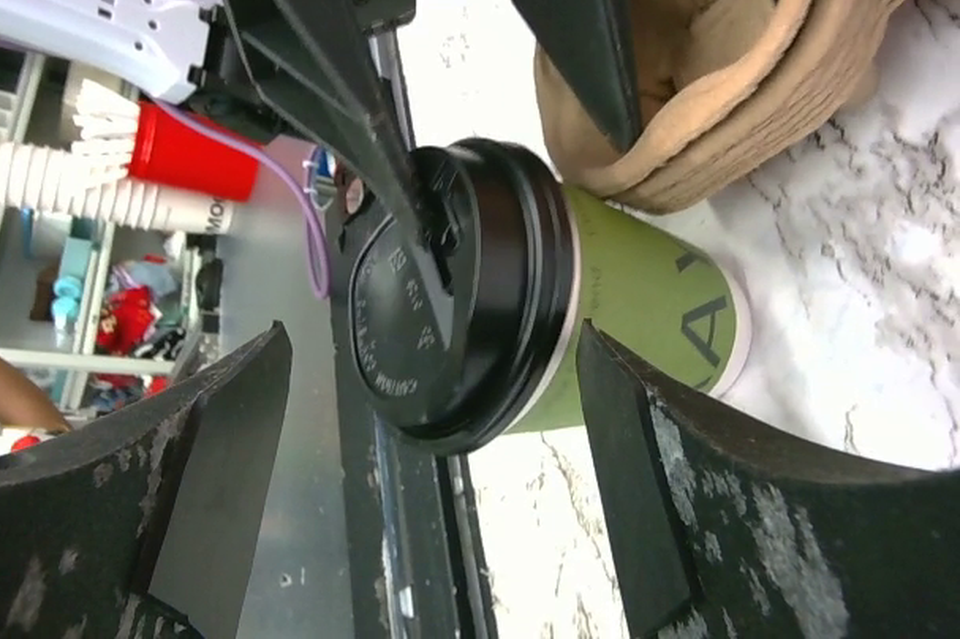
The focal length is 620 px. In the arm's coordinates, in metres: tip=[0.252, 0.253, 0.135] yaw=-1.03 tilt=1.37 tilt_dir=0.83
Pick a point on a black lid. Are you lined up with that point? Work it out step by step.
Black lid: at (451, 358)
Going straight down, the gripper lands at: (453, 347)
Error right in the picture ≈ -0.002 m
Error up in the picture ≈ -0.003 m
Picture right, in the arm's axes = (cos(yaw), sin(yaw)) = (cos(-1.03), sin(-1.03)) = (0.515, -0.857)
Picture up, in the arm's axes = (-sin(yaw), cos(yaw)) = (0.857, 0.515)
Move = error right * picture right + error up * picture up = -0.002 * (0.515, -0.857) + (-0.003) * (0.857, 0.515) = (-0.004, 0.000) m
Target = tip + move = (0.252, 0.253) + (-0.004, 0.000) = (0.248, 0.253) m
Length of the move = sqrt((-0.004)^2 + 0.000^2) = 0.004 m
Lined up (within 0.02 m)? 0.004 < 0.02, so yes
